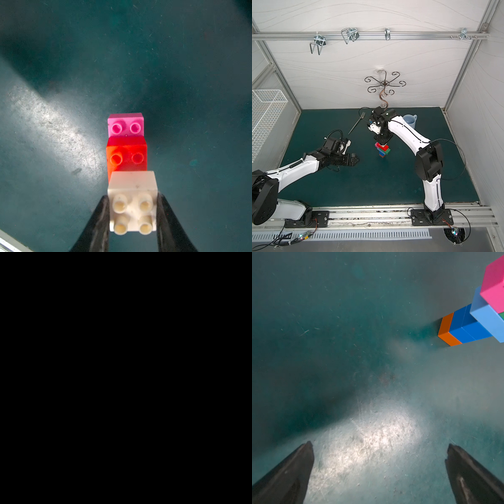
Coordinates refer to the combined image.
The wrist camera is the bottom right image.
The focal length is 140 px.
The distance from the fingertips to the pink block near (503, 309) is 156 mm.
